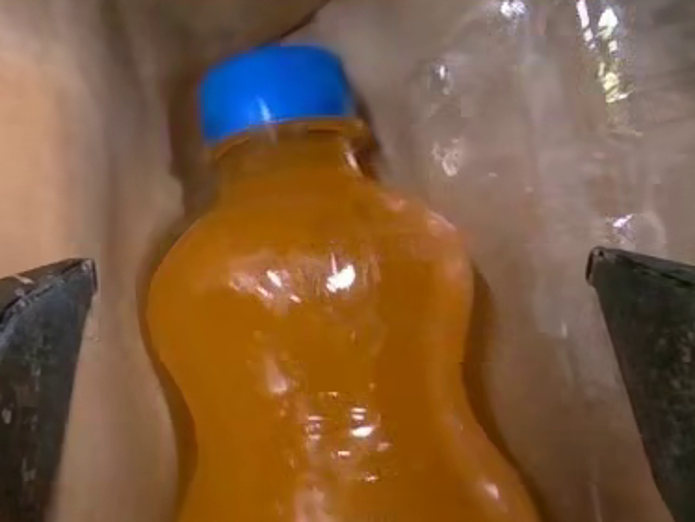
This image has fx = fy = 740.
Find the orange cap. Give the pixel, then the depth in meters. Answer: I can't find the orange cap in this picture.
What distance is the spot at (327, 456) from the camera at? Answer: The depth is 0.108m.
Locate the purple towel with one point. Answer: This photo doesn't show any purple towel.
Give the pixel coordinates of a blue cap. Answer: (274, 90)
